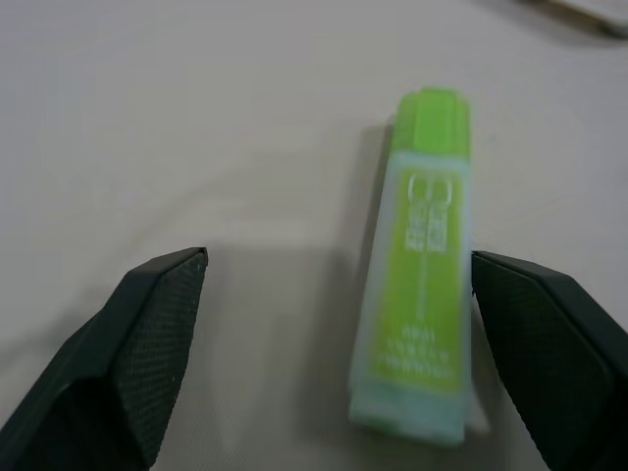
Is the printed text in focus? No, the printed text is too blurry to read clearly.
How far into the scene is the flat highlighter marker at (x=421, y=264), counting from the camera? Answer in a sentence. From where the picture was taken, the flat highlighter marker at (x=421, y=264) is about 91 mm away.
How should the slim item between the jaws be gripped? Close the jaws gently on its sides so it doesn't slip or get crushed.
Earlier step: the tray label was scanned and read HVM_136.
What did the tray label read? It read HVM_136
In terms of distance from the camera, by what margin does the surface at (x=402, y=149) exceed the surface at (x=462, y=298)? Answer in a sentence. Depth-wise, the surface at (x=402, y=149) exceeds the surface at (x=462, y=298) by 24 mm.
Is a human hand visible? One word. No
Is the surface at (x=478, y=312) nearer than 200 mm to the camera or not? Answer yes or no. Yes.
